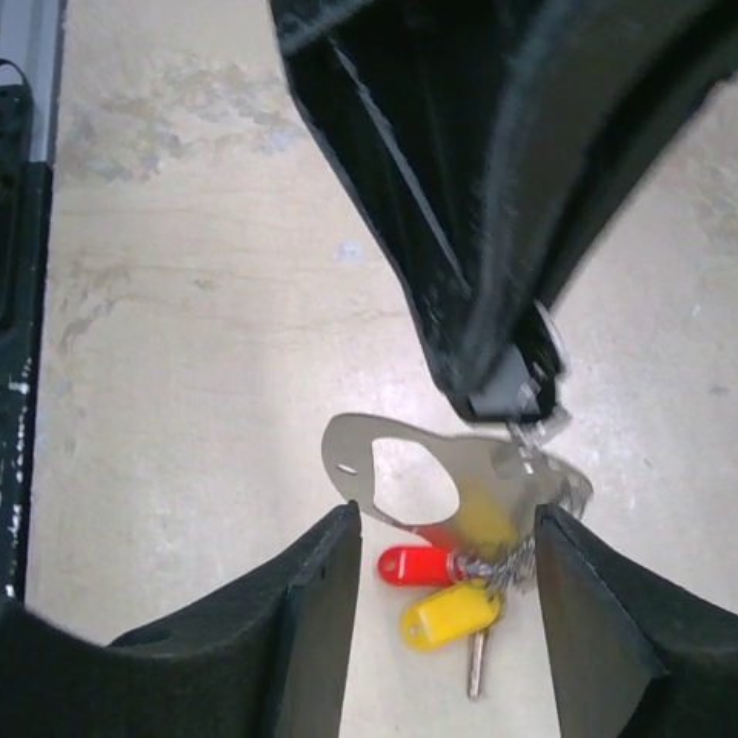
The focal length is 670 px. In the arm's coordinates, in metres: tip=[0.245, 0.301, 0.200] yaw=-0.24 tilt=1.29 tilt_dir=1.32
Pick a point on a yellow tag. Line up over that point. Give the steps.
Yellow tag: pixel (460, 611)
Where the gripper would land: (437, 610)
Offset right in the picture ≈ 0.010 m
Offset up in the picture ≈ 0.000 m
Picture right, in the arm's axes = (cos(yaw), sin(yaw)) = (cos(-0.24), sin(-0.24)) = (0.971, -0.238)
Picture up, in the arm's axes = (-sin(yaw), cos(yaw)) = (0.238, 0.971)
Move = offset right * picture right + offset up * picture up = 0.010 * (0.971, -0.238) + 0.000 * (0.238, 0.971) = (0.010, -0.002) m
New position = tip + move = (0.245, 0.301) + (0.010, -0.002) = (0.255, 0.299) m
Distance to move = sqrt(0.010^2 + (-0.002)^2) = 0.010 m
Lined up before moving (within 0.02 m)? 0.010 < 0.02, so yes
